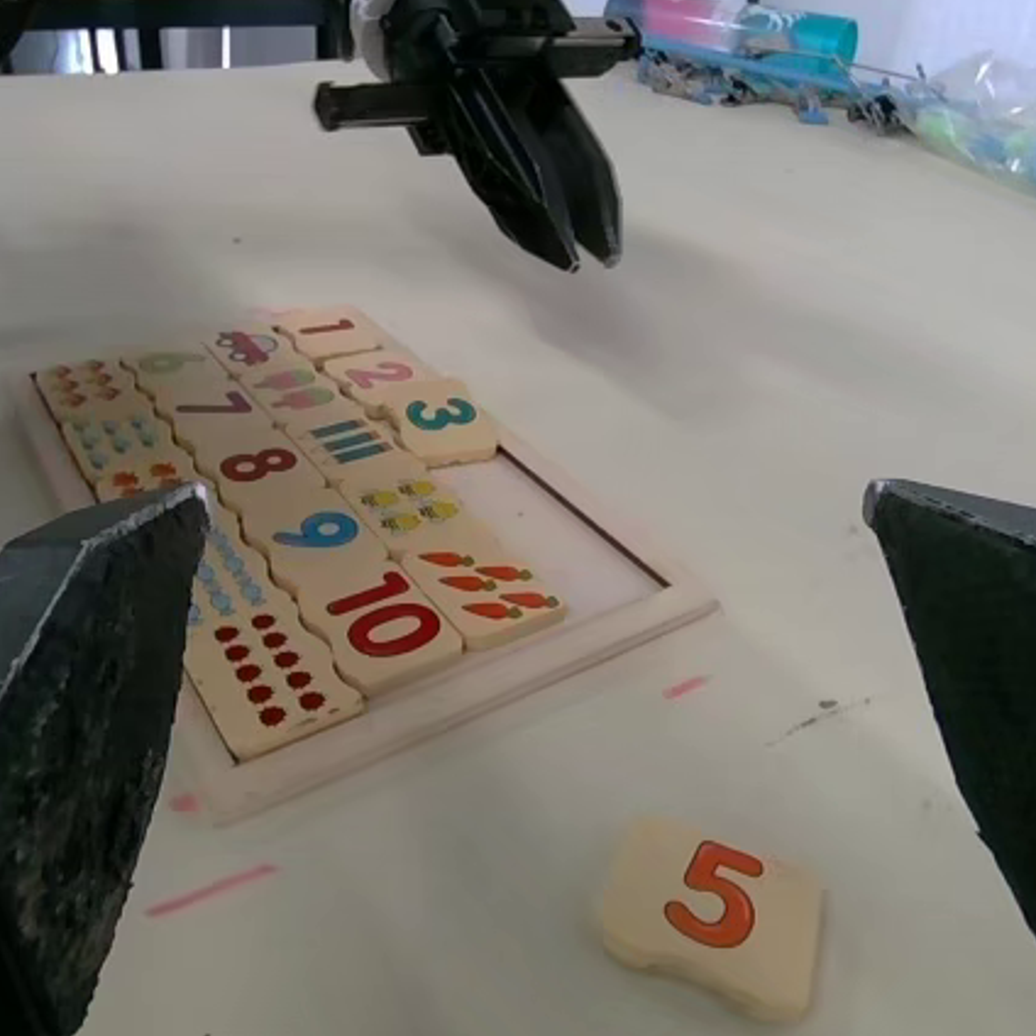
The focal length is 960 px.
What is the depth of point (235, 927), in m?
0.158
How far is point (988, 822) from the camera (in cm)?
8.1
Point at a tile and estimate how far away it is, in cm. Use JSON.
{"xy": [722, 917], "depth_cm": 16.0}
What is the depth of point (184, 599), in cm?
9.6
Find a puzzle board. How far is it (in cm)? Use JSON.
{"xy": [406, 570], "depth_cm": 23.1}
